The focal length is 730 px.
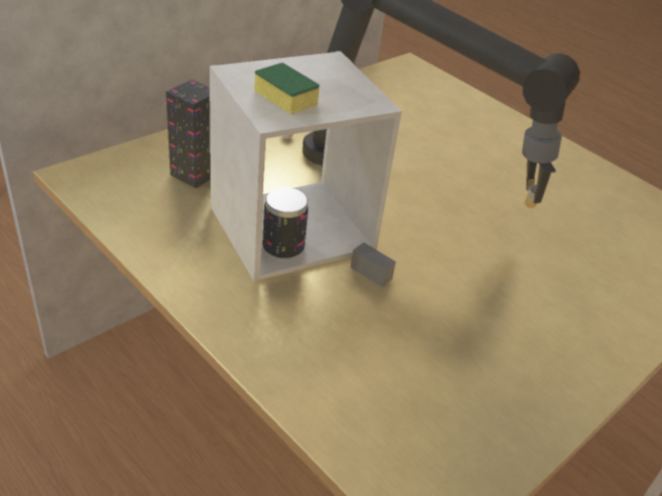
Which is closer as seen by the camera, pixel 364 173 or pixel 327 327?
pixel 327 327

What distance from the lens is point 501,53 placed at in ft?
4.367

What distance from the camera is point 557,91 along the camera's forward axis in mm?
1289

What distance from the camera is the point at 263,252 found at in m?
1.419

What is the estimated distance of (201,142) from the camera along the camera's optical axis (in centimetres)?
151.9

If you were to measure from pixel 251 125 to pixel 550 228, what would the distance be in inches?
29.56

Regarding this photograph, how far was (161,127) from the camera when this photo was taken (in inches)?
75.09

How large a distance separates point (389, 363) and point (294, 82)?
0.506 m

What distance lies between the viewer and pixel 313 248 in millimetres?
1443

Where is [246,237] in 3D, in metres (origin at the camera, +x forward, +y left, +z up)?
(1.351, 0.155, 0.019)

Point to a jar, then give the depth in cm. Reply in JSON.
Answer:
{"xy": [285, 222], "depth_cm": 134.8}

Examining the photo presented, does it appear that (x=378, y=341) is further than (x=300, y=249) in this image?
No

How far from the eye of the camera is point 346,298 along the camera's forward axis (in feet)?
4.456

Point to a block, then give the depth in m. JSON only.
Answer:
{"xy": [372, 264], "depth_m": 1.379}

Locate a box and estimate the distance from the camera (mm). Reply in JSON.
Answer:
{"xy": [189, 133], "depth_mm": 1495}

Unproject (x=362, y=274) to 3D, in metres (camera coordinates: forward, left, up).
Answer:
(1.413, -0.060, -0.051)

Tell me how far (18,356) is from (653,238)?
1.704m

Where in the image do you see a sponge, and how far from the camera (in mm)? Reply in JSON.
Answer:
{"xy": [287, 88], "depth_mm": 1209}

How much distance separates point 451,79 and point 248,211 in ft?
3.412

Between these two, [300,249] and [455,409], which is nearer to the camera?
[455,409]

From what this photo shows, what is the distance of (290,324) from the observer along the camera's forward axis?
129.4 cm
